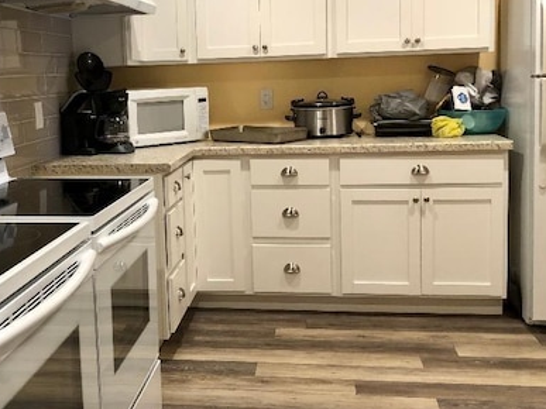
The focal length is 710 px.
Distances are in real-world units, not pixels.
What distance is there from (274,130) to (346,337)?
3.50 ft

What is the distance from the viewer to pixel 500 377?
2951mm

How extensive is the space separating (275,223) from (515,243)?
1181 millimetres

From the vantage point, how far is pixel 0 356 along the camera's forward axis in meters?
1.25

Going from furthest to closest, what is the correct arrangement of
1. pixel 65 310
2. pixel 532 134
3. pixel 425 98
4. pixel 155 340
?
pixel 425 98
pixel 532 134
pixel 155 340
pixel 65 310

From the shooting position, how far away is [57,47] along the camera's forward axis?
3327 mm

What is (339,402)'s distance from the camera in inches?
108

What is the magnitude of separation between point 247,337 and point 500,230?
51.1 inches

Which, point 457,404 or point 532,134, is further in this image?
point 532,134

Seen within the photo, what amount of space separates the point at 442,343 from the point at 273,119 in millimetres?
1535

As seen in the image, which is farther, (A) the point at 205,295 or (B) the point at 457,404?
(A) the point at 205,295

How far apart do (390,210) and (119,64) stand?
157cm

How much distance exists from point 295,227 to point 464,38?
1.27m

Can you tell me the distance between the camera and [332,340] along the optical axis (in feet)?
11.0

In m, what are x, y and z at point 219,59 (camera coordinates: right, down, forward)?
(-0.29, -0.77, 3.75)

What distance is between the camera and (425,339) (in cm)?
336

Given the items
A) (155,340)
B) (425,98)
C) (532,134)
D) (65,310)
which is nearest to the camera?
(65,310)

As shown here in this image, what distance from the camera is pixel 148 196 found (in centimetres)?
244

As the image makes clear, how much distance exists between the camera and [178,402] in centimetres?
272

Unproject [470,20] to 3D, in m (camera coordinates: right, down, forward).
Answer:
(0.98, -0.92, 3.59)

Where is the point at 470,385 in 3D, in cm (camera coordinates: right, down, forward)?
(75, 69, 288)

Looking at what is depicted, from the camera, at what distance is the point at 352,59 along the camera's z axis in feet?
13.0
